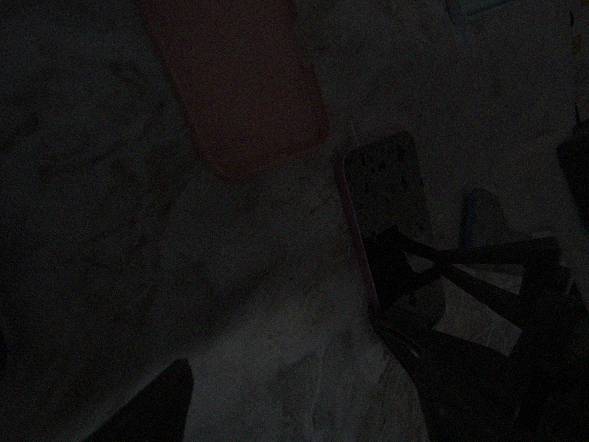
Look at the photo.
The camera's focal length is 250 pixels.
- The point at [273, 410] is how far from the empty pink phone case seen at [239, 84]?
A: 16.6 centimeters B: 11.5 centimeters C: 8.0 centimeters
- A: 16.6 centimeters
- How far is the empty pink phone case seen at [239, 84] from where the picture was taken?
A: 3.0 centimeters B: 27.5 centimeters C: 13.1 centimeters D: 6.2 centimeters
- C: 13.1 centimeters
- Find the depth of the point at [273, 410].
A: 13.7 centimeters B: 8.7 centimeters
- A: 13.7 centimeters
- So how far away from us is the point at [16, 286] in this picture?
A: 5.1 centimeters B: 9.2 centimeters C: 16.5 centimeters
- B: 9.2 centimeters
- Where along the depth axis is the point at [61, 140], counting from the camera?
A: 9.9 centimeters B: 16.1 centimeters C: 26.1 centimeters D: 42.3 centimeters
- A: 9.9 centimeters
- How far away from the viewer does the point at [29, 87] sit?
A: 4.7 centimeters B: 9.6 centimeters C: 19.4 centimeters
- B: 9.6 centimeters
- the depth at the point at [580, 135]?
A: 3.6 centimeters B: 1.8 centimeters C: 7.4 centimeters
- C: 7.4 centimeters
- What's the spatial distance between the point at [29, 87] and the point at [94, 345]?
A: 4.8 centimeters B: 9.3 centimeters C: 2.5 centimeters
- B: 9.3 centimeters
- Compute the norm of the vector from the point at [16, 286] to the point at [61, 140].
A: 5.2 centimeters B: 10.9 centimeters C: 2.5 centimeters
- A: 5.2 centimeters
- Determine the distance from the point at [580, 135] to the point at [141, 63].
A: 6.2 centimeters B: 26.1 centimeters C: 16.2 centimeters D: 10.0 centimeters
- C: 16.2 centimeters
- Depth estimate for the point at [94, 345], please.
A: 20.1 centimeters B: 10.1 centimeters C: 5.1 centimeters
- B: 10.1 centimeters
